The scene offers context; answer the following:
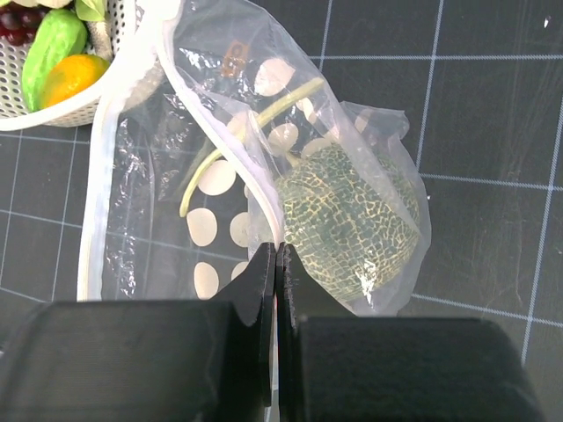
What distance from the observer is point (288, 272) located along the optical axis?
106mm

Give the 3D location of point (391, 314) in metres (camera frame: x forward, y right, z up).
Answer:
(0.311, 0.098, -0.094)

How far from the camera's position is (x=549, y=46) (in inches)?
11.16

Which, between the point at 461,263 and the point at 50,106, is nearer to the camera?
the point at 461,263

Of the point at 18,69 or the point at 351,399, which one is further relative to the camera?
the point at 18,69

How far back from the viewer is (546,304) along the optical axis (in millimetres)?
277

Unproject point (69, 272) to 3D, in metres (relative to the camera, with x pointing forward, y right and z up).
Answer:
(0.444, -0.278, -0.082)

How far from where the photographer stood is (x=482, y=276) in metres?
0.293

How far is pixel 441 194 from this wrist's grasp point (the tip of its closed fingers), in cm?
21.5

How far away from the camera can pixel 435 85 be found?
31.1cm

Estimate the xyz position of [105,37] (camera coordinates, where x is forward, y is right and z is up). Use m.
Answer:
(0.415, -0.216, 0.211)

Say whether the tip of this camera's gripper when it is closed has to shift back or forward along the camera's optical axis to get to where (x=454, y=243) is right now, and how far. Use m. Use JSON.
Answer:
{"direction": "forward", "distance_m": 0.151}

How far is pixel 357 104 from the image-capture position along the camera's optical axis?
33.2cm

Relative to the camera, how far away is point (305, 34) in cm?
35.2

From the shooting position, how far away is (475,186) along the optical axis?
0.297 m

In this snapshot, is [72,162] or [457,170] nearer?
[457,170]

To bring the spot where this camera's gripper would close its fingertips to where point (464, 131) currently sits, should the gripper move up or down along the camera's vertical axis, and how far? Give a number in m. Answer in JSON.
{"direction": "up", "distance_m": 0.088}

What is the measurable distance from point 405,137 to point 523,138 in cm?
9.5

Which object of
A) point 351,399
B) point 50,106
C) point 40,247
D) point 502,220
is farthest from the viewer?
point 40,247

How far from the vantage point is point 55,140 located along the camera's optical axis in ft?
1.510

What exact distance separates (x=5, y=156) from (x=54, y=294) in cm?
21.5

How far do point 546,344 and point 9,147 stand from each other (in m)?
0.674

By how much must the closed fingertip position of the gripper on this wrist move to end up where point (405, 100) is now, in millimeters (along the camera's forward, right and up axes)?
(169, 117, 120)

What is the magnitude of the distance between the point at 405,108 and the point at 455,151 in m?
0.060

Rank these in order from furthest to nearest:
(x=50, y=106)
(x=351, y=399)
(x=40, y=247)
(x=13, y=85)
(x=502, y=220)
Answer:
(x=40, y=247), (x=13, y=85), (x=50, y=106), (x=502, y=220), (x=351, y=399)

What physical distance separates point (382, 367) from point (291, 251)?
101mm

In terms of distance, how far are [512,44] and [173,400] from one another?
0.370m
